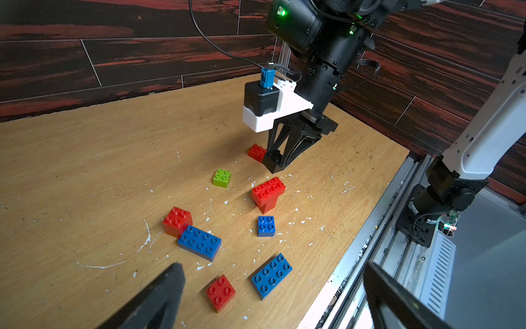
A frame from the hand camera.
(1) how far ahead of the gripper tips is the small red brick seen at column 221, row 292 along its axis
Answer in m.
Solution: 0.098 meters forward.
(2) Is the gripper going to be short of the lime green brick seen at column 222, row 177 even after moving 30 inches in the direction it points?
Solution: No.
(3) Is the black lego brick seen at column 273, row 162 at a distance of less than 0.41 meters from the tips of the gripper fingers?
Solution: Yes.
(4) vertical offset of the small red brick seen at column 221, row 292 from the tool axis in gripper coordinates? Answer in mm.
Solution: Go 185 millimeters down.
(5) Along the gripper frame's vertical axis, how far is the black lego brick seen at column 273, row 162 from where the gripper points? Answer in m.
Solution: Shift 0.046 meters down.
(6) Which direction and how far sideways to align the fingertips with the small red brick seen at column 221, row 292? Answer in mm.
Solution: About 69 millimeters to the left.
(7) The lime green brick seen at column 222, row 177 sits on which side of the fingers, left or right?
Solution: Left, as far as I can tell.
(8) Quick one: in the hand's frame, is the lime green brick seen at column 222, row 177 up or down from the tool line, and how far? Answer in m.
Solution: Go 0.113 meters down.
